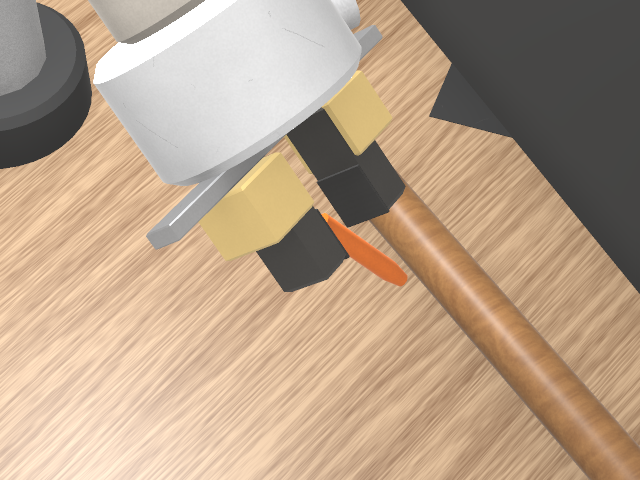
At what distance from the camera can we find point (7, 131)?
0.87 m

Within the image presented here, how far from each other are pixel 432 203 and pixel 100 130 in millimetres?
168

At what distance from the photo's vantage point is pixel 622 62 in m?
0.77

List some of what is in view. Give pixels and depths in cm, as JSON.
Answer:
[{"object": "plug", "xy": [367, 254], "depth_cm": 62.2}]

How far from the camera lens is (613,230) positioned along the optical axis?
2.749 ft

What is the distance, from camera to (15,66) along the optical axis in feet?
2.83

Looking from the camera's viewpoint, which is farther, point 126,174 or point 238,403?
point 126,174

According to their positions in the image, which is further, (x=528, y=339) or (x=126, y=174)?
(x=126, y=174)

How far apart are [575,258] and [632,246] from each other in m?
0.04

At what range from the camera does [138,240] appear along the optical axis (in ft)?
2.83

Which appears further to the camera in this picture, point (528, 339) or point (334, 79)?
point (528, 339)

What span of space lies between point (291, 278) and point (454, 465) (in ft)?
0.70

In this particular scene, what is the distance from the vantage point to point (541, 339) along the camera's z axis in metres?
0.80

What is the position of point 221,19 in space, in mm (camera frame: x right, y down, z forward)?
(-30, -67, 562)

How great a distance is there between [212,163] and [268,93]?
0.095ft

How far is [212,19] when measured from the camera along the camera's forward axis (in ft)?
1.84

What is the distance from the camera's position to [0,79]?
2.840 feet

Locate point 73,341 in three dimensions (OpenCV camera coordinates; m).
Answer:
(-0.111, 0.046, 0.829)
